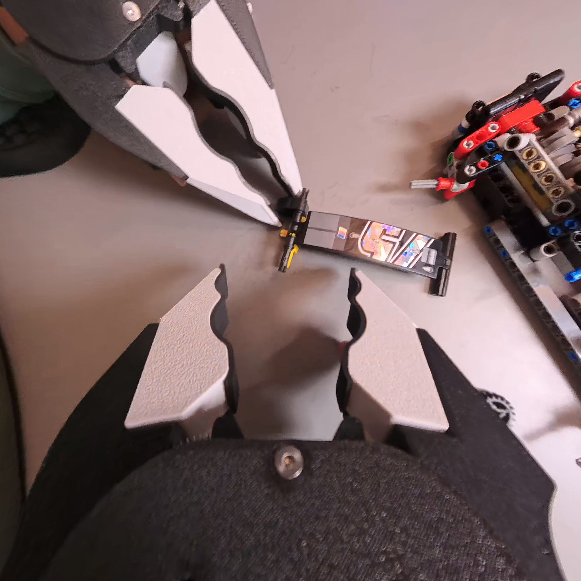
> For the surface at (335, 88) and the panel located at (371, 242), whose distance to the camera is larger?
The surface at (335, 88)
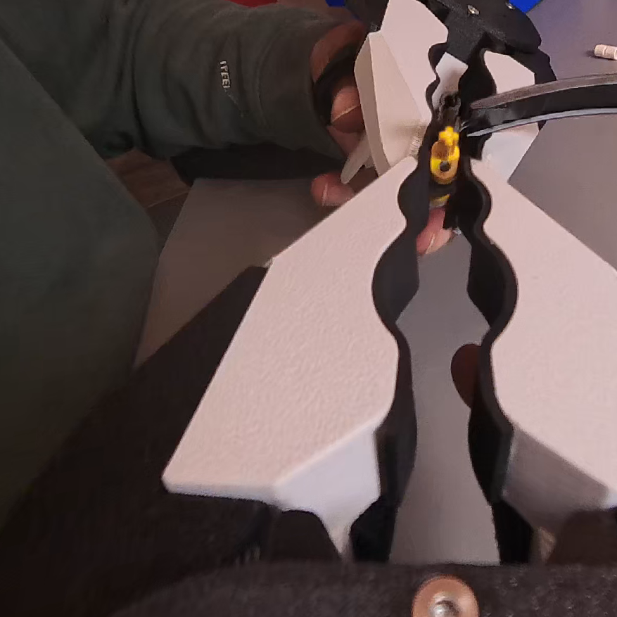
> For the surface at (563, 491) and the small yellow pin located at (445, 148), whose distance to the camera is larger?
The small yellow pin located at (445, 148)
